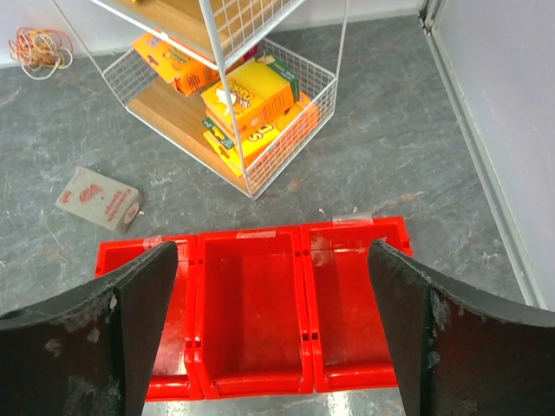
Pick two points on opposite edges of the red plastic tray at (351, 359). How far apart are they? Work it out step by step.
Actual span ≈ 17.9 cm
Opposite edges: (354, 221), (368, 387)
Apparent span = √((368 - 354)² + (387 - 221)²) = 167 px
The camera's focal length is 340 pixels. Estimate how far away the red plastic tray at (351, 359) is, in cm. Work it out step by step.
Depth = focal length × actual span / apparent span = 340 × 17.9 / 167 = 36.4 cm
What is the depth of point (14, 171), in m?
0.556
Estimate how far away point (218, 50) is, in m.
0.256
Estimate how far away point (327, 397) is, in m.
0.388
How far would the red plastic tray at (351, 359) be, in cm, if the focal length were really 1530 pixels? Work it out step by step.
Depth = focal length × actual span / apparent span = 1530 × 17.9 / 167 = 164.0 cm
